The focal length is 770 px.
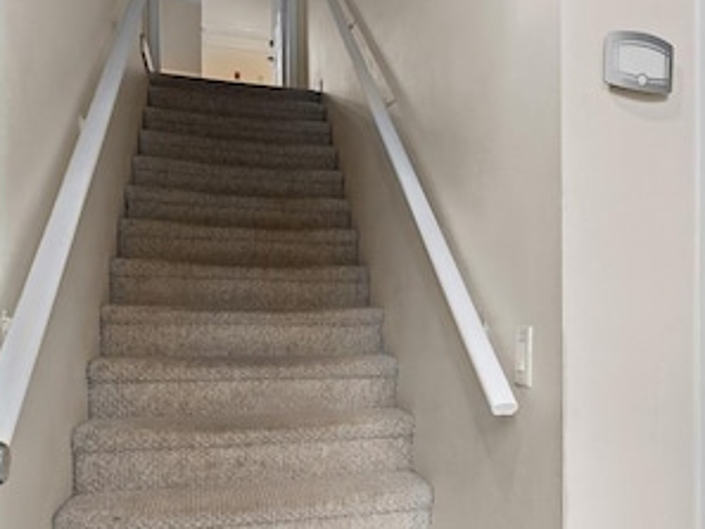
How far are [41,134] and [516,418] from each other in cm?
127

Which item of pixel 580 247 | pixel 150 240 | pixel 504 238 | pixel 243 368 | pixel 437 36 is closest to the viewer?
pixel 580 247

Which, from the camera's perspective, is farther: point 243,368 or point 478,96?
point 243,368

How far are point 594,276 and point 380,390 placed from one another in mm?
1369

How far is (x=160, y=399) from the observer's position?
2.63 meters

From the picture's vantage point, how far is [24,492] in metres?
1.79

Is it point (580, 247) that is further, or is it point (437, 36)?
point (437, 36)

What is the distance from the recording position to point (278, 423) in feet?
8.24

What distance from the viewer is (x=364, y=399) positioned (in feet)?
8.87

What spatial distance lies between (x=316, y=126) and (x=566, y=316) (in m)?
3.25

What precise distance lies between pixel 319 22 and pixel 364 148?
5.52ft

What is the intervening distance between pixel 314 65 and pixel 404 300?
2.91 m

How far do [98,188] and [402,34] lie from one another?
1.14 metres

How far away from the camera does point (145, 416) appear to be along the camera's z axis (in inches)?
103

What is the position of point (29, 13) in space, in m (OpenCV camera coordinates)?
(-0.68, -0.54, 1.92)

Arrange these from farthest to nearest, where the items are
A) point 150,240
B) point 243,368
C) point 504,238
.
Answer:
point 150,240, point 243,368, point 504,238

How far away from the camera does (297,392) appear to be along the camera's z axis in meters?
2.68

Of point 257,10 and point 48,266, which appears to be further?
point 257,10

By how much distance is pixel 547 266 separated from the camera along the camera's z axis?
1519mm

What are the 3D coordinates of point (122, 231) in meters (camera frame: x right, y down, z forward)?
(-0.89, -0.12, 3.39)

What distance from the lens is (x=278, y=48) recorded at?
238 inches

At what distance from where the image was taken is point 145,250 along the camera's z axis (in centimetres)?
338

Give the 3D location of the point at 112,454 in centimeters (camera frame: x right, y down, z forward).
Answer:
(-66, 55, 234)
